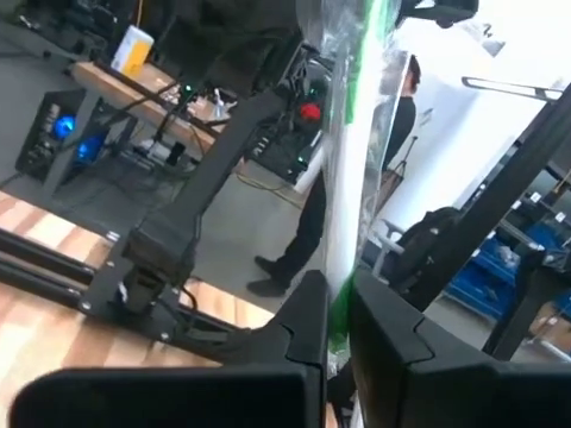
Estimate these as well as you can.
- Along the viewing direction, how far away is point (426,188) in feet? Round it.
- 15 ft
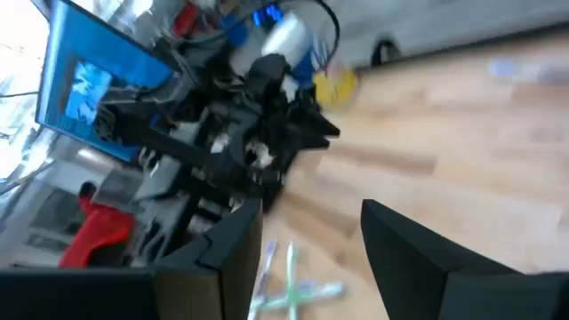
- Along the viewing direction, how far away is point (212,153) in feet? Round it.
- 2 ft
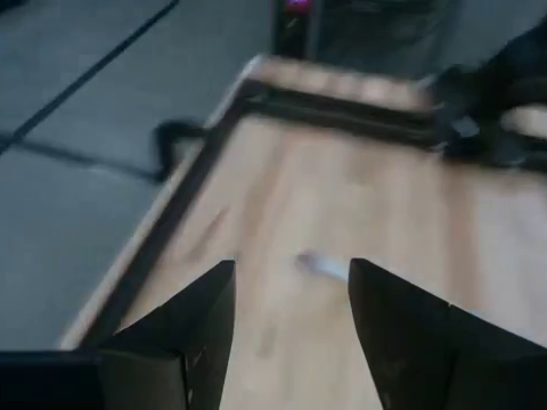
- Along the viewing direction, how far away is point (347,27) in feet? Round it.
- 8 ft
